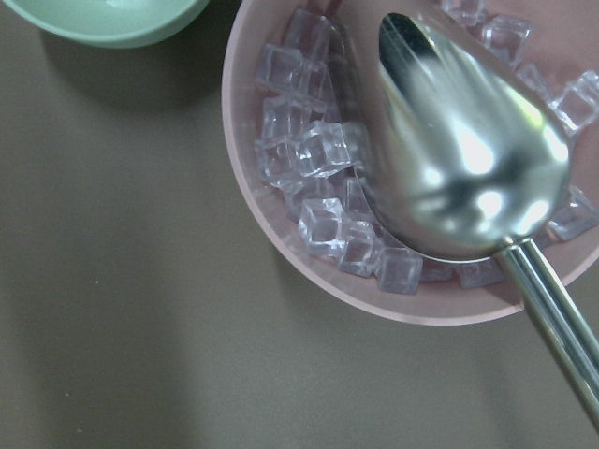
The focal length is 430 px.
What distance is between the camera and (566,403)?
30.5cm

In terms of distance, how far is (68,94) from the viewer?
276 mm

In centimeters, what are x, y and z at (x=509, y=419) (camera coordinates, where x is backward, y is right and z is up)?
(-30.3, 14.7, -13.8)

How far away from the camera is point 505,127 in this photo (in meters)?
0.189

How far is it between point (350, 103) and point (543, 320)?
136mm

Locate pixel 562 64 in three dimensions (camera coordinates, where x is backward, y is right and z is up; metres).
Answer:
(-0.236, 0.143, 0.087)

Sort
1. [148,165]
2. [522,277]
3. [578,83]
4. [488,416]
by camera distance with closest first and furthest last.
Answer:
1. [522,277]
2. [578,83]
3. [148,165]
4. [488,416]

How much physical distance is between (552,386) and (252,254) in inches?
9.08

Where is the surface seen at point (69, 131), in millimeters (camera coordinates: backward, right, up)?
(-277, -148, 59)

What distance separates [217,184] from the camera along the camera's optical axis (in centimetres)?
28.5

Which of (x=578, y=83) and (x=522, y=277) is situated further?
(x=578, y=83)

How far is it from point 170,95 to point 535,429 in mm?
340

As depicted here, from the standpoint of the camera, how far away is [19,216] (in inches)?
10.90

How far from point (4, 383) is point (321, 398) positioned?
20.8 cm

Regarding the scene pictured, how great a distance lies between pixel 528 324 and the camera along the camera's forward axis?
0.989 feet

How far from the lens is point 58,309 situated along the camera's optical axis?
281 mm

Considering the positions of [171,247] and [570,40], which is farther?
[171,247]

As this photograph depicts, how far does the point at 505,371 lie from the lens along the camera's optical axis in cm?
30.2

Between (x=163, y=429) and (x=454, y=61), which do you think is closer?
(x=454, y=61)

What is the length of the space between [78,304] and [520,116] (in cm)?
27.7

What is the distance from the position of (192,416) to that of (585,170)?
0.278 metres

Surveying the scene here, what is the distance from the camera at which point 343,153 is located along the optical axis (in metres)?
0.228

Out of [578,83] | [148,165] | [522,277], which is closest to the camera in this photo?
[522,277]
